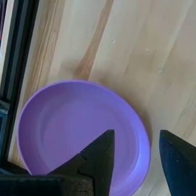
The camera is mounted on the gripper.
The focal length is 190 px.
Is the purple plate at (75, 133) on the left or right of the gripper as seen in the photo? Left
Would the gripper still be short of the purple plate at (75, 133) after advancing 350 millimeters in the direction it points? No
